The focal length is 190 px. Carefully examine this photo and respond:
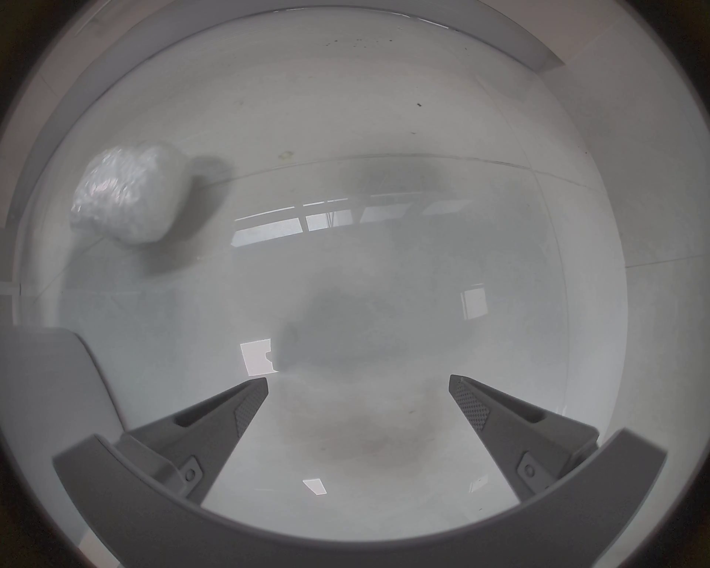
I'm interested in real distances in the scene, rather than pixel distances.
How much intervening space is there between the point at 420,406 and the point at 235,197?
7.82 inches

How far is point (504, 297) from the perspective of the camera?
0.136 m

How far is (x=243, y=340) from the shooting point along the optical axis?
10.9cm

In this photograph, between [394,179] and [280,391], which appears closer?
[280,391]

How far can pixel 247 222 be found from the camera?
0.115 metres

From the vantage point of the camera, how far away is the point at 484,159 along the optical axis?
0.483 feet

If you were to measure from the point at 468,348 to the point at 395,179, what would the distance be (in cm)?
13.9

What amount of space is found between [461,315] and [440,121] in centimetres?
18.6

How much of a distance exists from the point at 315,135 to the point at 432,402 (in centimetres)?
22.1

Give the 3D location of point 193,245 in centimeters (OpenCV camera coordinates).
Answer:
(-11.3, -2.8, 10.9)

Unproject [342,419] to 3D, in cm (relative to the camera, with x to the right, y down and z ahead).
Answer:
(-0.8, 9.1, 11.3)

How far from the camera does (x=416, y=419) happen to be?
119 millimetres

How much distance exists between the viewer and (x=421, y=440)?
0.387ft

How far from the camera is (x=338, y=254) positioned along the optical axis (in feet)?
0.401

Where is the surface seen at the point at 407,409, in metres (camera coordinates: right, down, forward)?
(0.038, 0.088, 0.119)

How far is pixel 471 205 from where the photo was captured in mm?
139

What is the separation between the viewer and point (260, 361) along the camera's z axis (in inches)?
4.32

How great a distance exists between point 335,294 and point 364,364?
49 mm

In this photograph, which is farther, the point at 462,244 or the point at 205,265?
the point at 462,244

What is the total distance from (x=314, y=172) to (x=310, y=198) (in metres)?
0.021

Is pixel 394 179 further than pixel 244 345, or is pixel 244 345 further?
pixel 394 179
